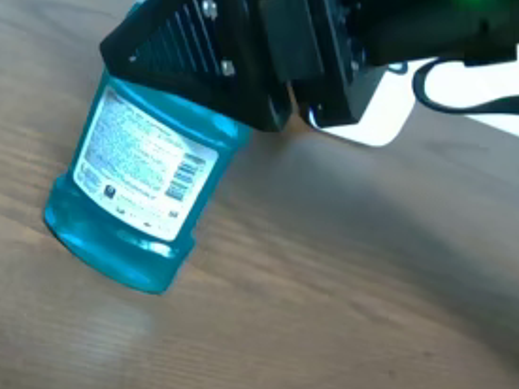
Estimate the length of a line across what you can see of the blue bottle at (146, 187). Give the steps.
Physical span ≈ 6.8 cm
Endpoints: (73, 155), (201, 212)
Span in pixels = √((201 - 73)² + (212 - 155)²) = 140 px
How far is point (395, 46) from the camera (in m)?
0.200
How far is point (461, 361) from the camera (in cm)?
37.8
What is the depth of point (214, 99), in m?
0.221
